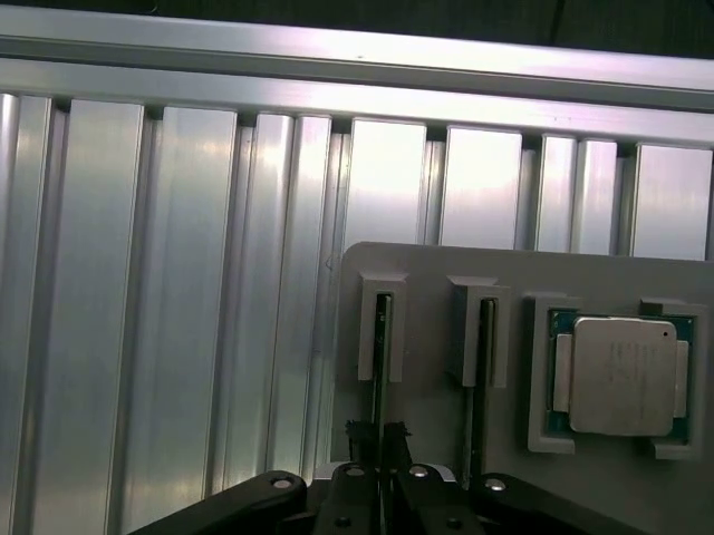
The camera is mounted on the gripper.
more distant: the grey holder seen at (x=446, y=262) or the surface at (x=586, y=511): The grey holder seen at (x=446, y=262)
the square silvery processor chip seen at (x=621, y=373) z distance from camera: 0.157m
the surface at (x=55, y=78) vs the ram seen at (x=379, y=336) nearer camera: The ram seen at (x=379, y=336)
